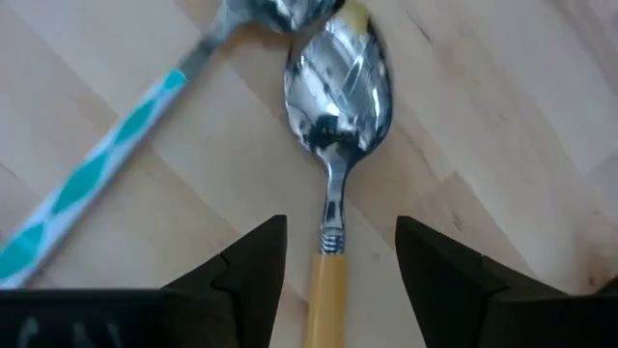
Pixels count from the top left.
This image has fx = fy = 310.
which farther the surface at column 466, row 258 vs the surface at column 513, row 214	the surface at column 513, row 214
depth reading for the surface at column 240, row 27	11.8 cm
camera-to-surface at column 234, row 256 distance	7.4 cm
